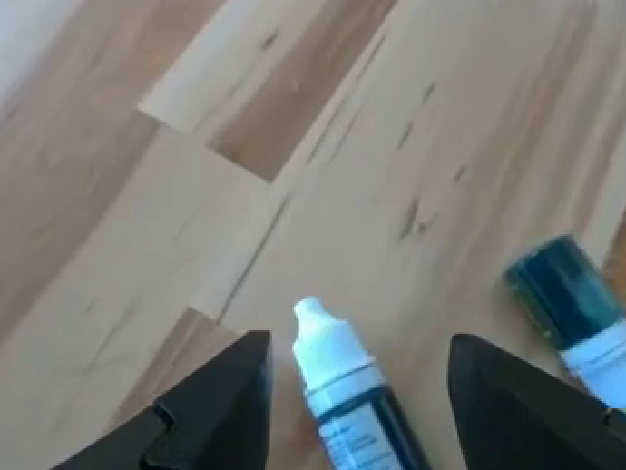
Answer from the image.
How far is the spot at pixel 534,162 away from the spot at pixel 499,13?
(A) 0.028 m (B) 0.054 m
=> B
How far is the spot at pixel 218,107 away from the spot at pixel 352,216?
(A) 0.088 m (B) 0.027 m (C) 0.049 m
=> C
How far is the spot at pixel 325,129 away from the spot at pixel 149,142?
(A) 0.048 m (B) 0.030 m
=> A
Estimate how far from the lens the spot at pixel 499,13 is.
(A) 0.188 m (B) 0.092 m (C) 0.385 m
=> A
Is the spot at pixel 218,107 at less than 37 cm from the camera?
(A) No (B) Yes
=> B
